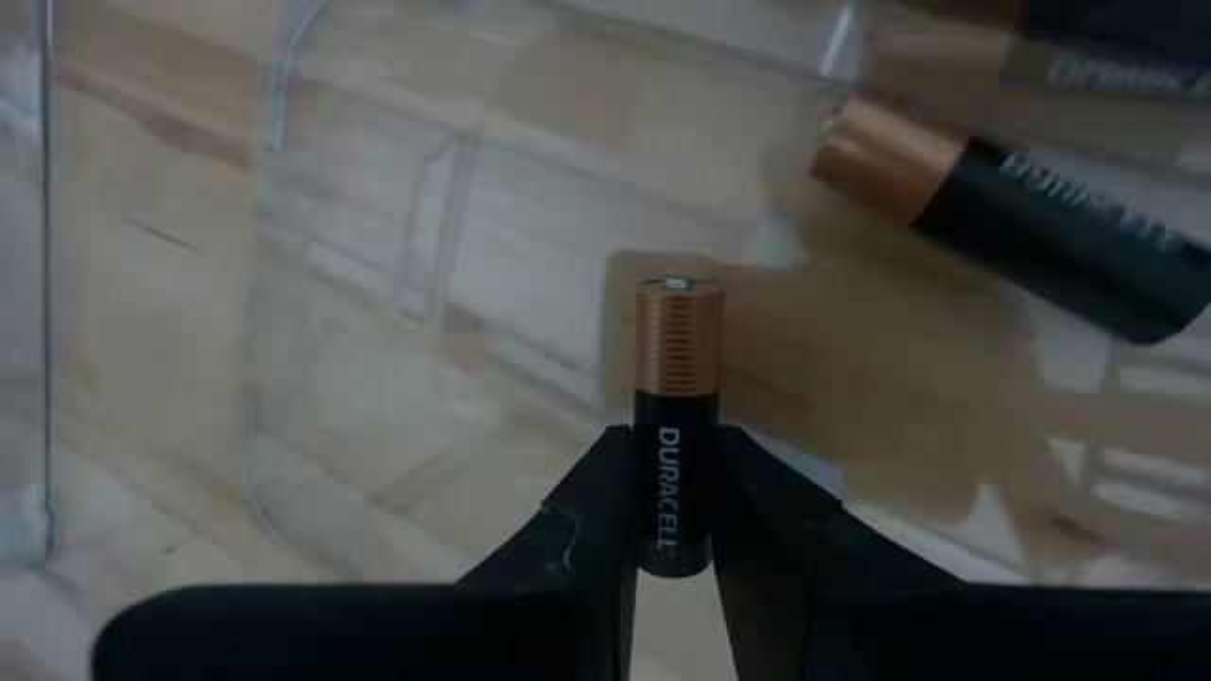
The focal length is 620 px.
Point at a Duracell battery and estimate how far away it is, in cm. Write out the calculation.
Pixel: (977, 197)
Endpoints: (990, 267), (1043, 165)
Size in pixels = √((1043 - 990)² + (267 - 165)²) = 115 px
Actual size ≈ 1.4 cm
Depth = focal length · actual size / size in pixels = 620 · 1.4 / 115 = 7.5 cm
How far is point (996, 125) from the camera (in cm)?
8.5
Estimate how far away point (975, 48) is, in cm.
8.3
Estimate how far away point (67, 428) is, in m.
0.199
